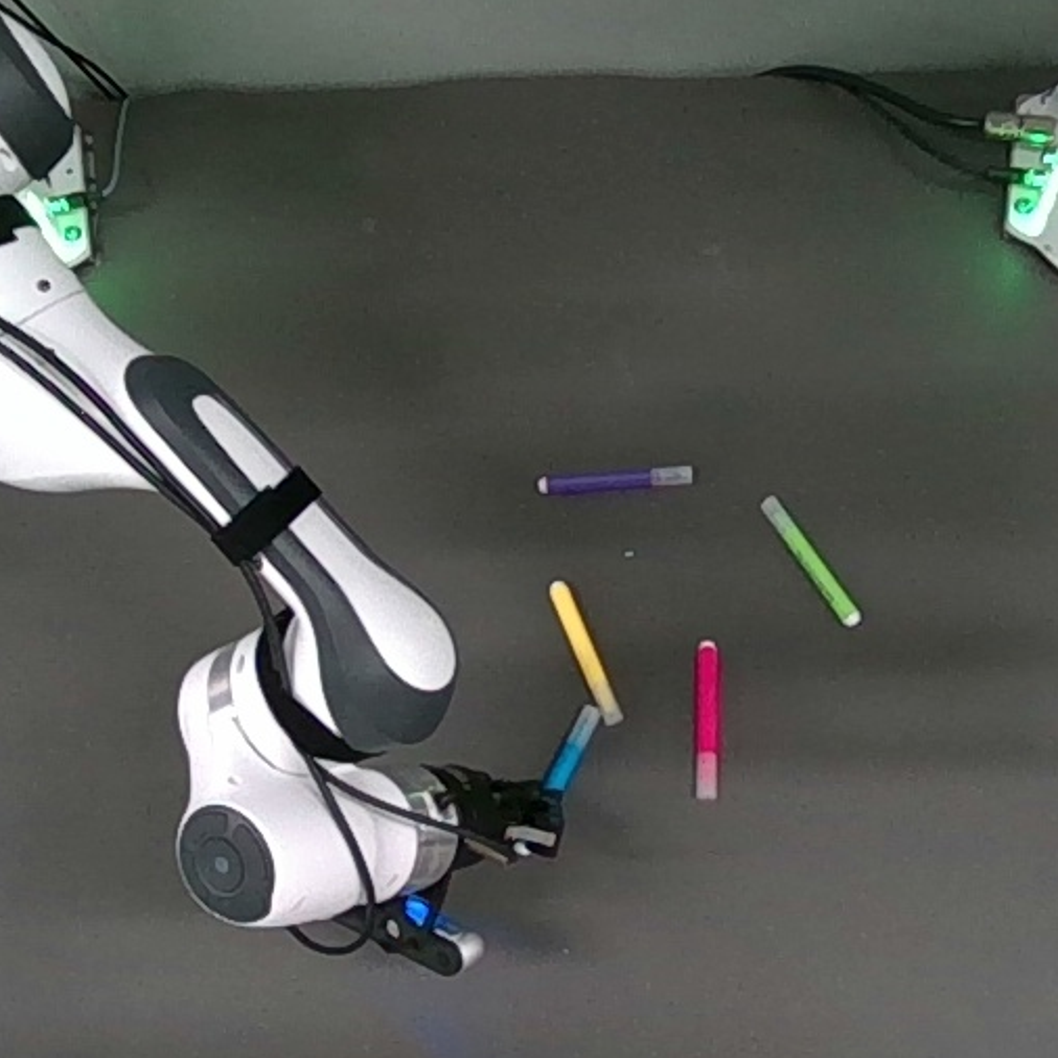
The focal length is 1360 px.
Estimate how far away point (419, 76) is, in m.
1.34
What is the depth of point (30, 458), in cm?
72.3
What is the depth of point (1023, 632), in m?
1.11
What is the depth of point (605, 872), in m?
1.06
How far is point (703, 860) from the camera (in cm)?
106.4
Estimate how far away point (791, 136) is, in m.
1.30
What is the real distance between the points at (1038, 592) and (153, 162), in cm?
91.6
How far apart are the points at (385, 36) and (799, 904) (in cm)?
90.1
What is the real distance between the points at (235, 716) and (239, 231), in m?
0.68
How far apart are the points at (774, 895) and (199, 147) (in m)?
0.90
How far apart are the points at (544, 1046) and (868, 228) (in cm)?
79.6
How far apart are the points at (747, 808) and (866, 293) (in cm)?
50.1
